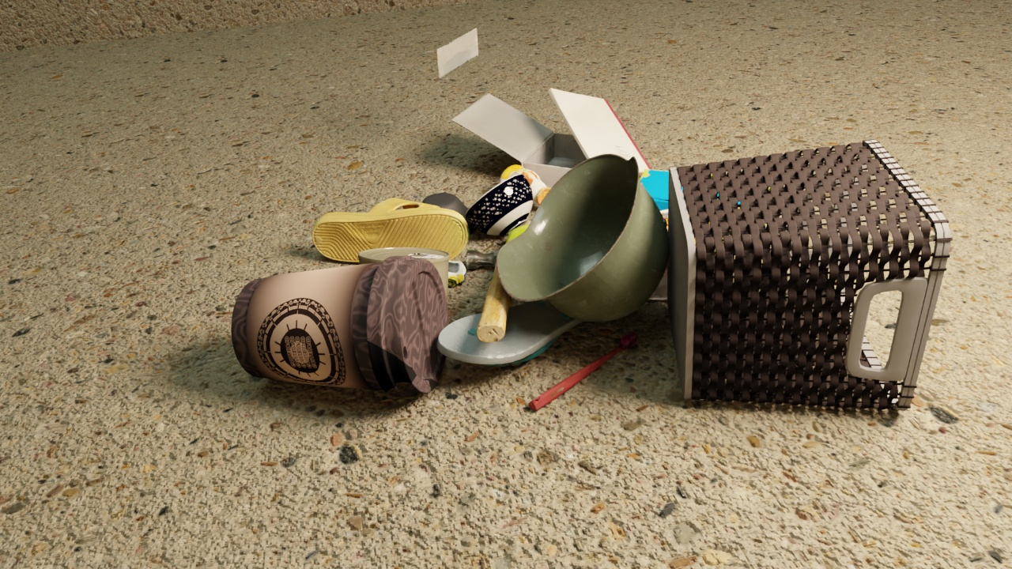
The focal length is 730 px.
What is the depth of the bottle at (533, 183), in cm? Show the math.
Endpoints: (506, 167), (545, 196)
True span ≈ 8.7 cm
Span in the image = √((545 − 506)² + (196 − 167)²) = 49 px
Distance from the camera = focal length × true span ÷ span in the image = 730 × 8.7 ÷ 49 = 129.6 cm
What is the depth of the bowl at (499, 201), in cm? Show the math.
Endpoints: (470, 228), (529, 183)
True span ≈ 12.5 cm
Span in the image = √((529 − 470)² + (228 − 183)²) = 74 px
Distance from the camera = focal length × true span ÷ span in the image = 730 × 12.5 ÷ 74 = 123.3 cm
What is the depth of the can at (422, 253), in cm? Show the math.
Endpoints: (359, 252), (447, 284)
True span ≈ 13.3 cm
Span in the image = √((447 − 359)² + (284 − 252)²) = 94 px
Distance from the camera = focal length × true span ÷ span in the image = 730 × 13.3 ÷ 94 = 103.3 cm
